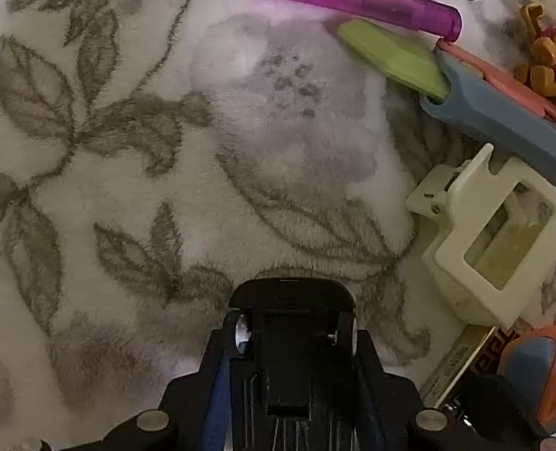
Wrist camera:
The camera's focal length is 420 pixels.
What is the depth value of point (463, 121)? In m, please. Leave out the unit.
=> 0.122
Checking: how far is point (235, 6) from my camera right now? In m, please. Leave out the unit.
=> 0.142
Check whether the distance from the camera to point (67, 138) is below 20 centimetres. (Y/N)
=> Y
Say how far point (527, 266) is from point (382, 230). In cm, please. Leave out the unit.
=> 5.0
